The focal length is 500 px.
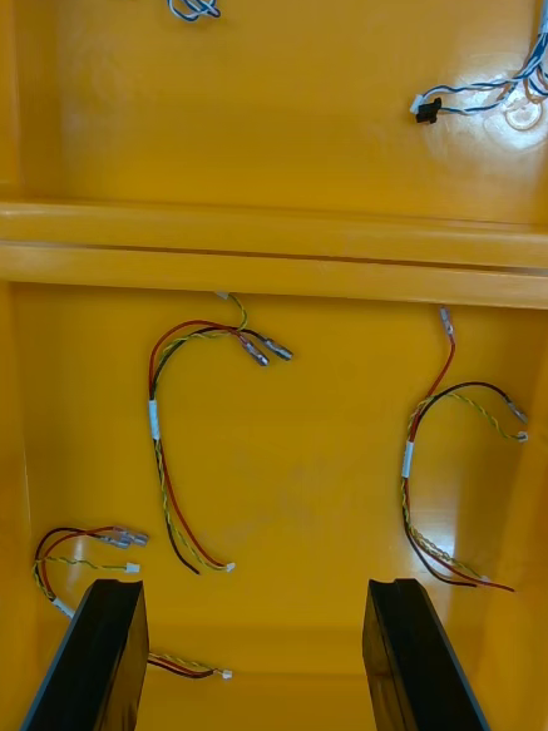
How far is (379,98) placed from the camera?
0.806 feet

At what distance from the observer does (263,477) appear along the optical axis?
0.986 feet

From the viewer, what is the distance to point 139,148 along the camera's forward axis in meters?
0.245

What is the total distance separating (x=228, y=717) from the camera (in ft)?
1.034

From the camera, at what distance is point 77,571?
0.310 m

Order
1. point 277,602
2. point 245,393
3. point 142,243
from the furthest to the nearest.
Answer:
point 277,602 > point 245,393 > point 142,243

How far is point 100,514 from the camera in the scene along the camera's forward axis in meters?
0.301

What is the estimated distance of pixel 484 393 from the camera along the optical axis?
0.294m

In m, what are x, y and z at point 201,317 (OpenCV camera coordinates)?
(-0.040, -0.026, 0.271)

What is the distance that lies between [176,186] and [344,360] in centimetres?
13.1

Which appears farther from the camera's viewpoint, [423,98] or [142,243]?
[423,98]

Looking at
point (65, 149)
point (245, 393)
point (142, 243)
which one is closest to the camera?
point (142, 243)

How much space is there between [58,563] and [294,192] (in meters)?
0.265

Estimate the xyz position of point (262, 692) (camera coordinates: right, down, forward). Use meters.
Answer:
(-0.008, 0.219, 0.333)

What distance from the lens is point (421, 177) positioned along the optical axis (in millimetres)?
258

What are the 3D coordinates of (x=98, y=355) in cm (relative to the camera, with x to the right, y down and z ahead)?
(-9.8, -0.6, 27.3)

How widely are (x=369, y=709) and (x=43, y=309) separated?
1.066 ft

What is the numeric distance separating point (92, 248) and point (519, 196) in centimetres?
22.0

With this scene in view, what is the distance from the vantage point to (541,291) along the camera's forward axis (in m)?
0.214

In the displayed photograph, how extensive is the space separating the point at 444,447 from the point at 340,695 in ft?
0.610

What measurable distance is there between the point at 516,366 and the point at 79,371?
25.1cm

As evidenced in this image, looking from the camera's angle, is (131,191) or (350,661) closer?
(131,191)

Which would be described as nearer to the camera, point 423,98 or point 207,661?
point 423,98
